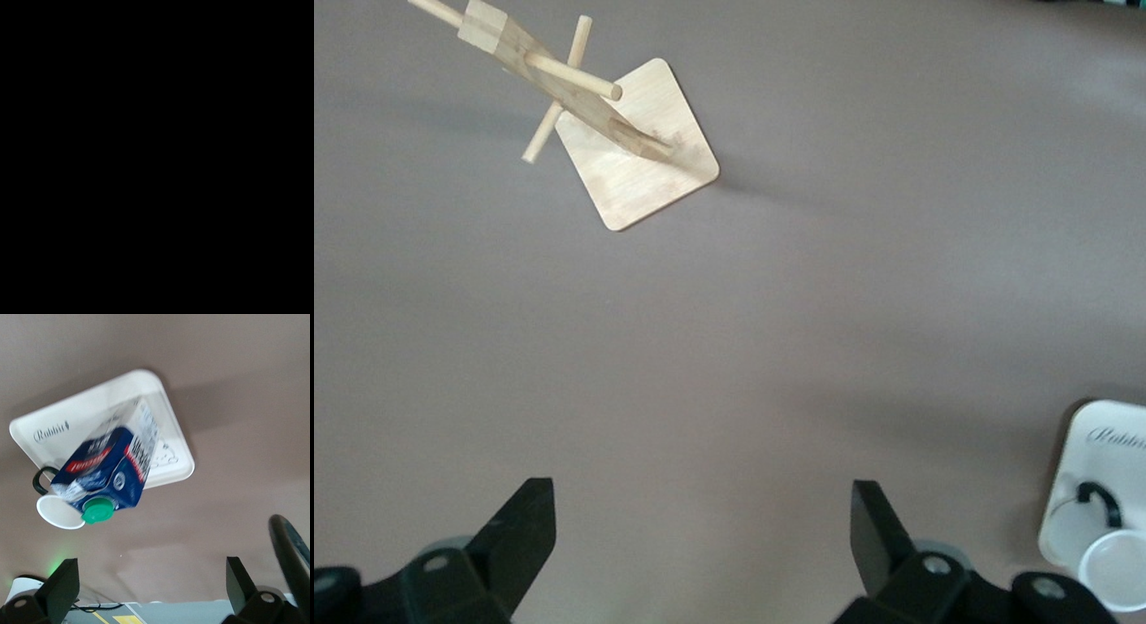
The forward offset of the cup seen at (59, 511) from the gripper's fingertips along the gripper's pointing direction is 34.7 cm.
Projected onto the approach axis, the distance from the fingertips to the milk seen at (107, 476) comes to 9.9 cm.
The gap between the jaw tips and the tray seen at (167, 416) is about 29.6 cm.
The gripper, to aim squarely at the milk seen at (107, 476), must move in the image up.
